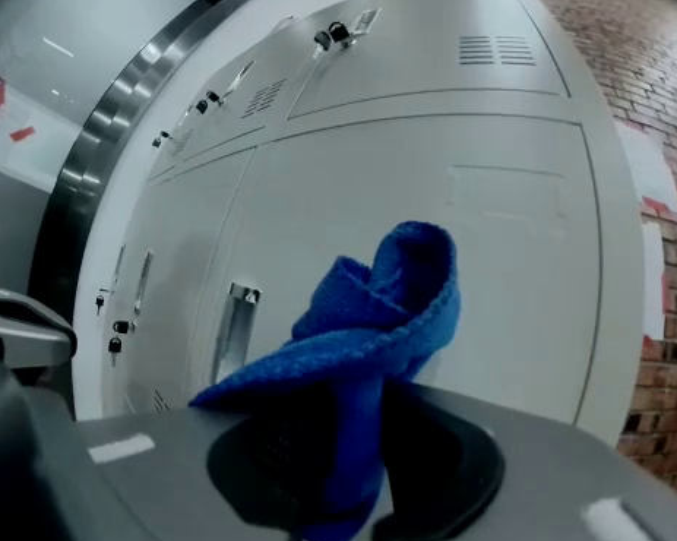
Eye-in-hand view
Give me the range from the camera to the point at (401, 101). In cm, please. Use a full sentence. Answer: Along the camera's viewing axis, the point at (401, 101) is 14.7 centimetres out.
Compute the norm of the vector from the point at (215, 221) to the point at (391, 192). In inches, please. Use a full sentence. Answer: The 3D distance between the point at (215, 221) and the point at (391, 192) comes to 7.6 inches.
